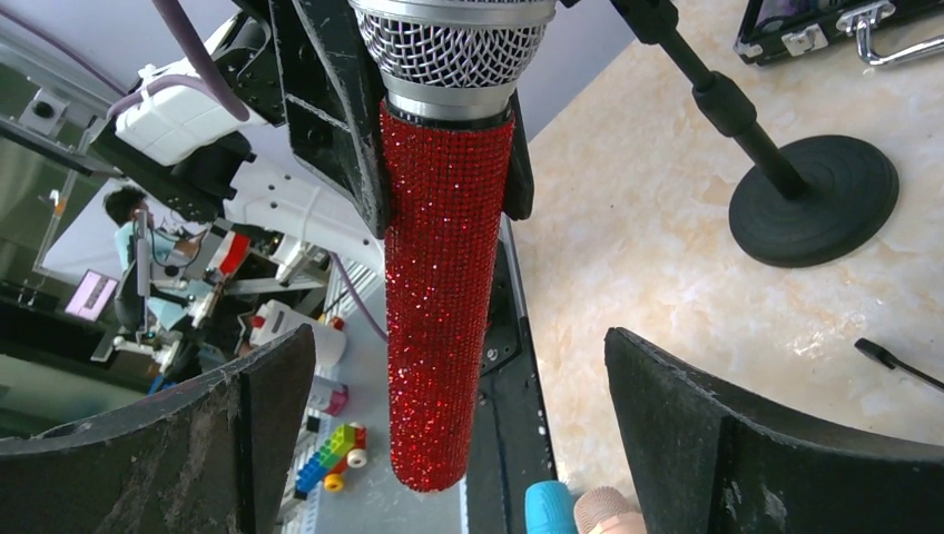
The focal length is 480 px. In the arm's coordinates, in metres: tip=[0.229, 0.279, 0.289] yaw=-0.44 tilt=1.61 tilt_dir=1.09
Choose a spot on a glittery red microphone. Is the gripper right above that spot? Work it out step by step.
Glittery red microphone: at (450, 47)
Spot straight below the gripper: (802, 517)
Gap right in the picture ~ 0.056 m (measured parallel to the ground, though from here the point appears left of the landing spot)
Gap up in the picture ~ 0.024 m
Picture right, in the arm's axes = (cos(yaw), sin(yaw)) = (cos(-0.44), sin(-0.44)) = (0.905, -0.426)
Picture up, in the arm's axes = (-sin(yaw), cos(yaw)) = (0.426, 0.905)
Move = gap right * picture right + gap up * picture up = 0.056 * (0.905, -0.426) + 0.024 * (0.426, 0.905) = (0.061, -0.002) m
New position = tip + move = (0.229, 0.279) + (0.061, -0.002) = (0.290, 0.277) m
Length of the move = sqrt(0.061**2 + (-0.002)**2) = 0.061 m
Lined up (within 0.02 m)? 0.061 >= 0.02, so no
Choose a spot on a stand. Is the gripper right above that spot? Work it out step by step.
Stand: at (814, 197)
Spot straight below the gripper: (802, 517)
Gap right in the picture ~ 0.104 m
Gap up in the picture ~ 0.189 m
Picture right, in the arm's axes = (cos(yaw), sin(yaw)) = (cos(-0.44), sin(-0.44)) = (0.905, -0.426)
Picture up, in the arm's axes = (-sin(yaw), cos(yaw)) = (0.426, 0.905)
Move = gap right * picture right + gap up * picture up = 0.104 * (0.905, -0.426) + 0.189 * (0.426, 0.905) = (0.175, 0.127) m
New position = tip + move = (0.229, 0.279) + (0.175, 0.127) = (0.404, 0.406) m
Length of the move = sqrt(0.175**2 + 0.127**2) = 0.216 m
Lined up (within 0.02 m)? 0.216 >= 0.02, so no
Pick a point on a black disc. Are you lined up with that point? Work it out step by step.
Black disc: at (797, 233)
Spot straight below the gripper: (802, 517)
Gap right in the picture ~ 0.082 m
Gap up in the picture ~ 0.170 m
Picture right, in the arm's axes = (cos(yaw), sin(yaw)) = (cos(-0.44), sin(-0.44)) = (0.905, -0.426)
Picture up, in the arm's axes = (-sin(yaw), cos(yaw)) = (0.426, 0.905)
Move = gap right * picture right + gap up * picture up = 0.082 * (0.905, -0.426) + 0.170 * (0.426, 0.905) = (0.147, 0.119) m
New position = tip + move = (0.229, 0.279) + (0.147, 0.119) = (0.376, 0.398) m
Length of the move = sqrt(0.147**2 + 0.119**2) = 0.189 m
Lined up (within 0.02 m)? 0.189 >= 0.02, so no
